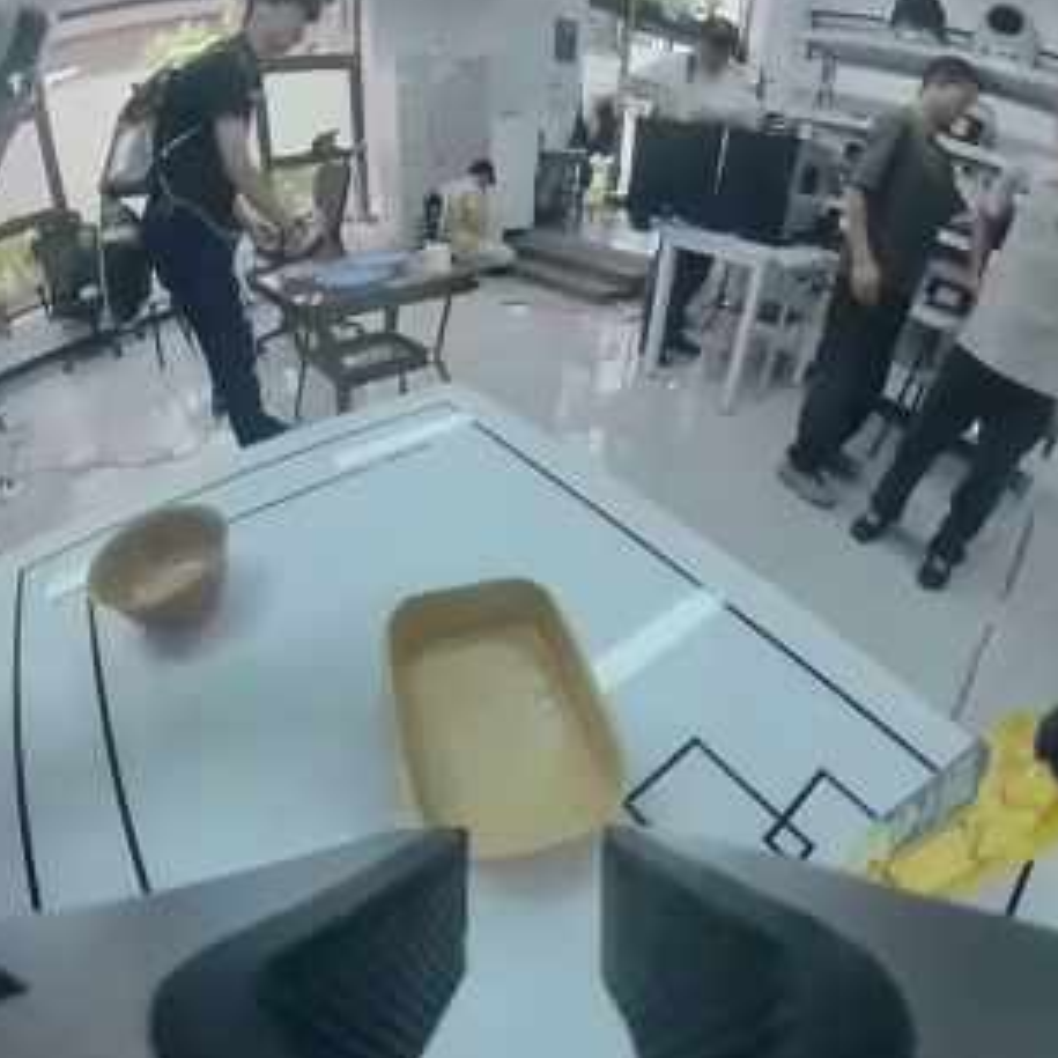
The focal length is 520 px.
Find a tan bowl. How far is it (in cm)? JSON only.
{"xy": [161, 574], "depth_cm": 38.0}
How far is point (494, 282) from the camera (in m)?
3.86
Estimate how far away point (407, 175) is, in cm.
364.0
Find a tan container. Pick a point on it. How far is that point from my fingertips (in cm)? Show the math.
Where the fingertips would meet: pixel (499, 820), depth ~ 10.7 cm
Tan container: pixel (508, 747), depth ~ 30.5 cm
Ahead = object depth - fingertip depth = 30.5 - 10.7 = 19.8 cm
Right of the fingertips ~ -0.7 cm
Down from the fingertips ~ 5.1 cm
Total distance = sqrt(ahead**2 + right**2 + down**2) = sqrt(19.8**2 + (-0.7)**2 + 5.1**2) = 20.5 cm
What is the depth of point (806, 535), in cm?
172.9
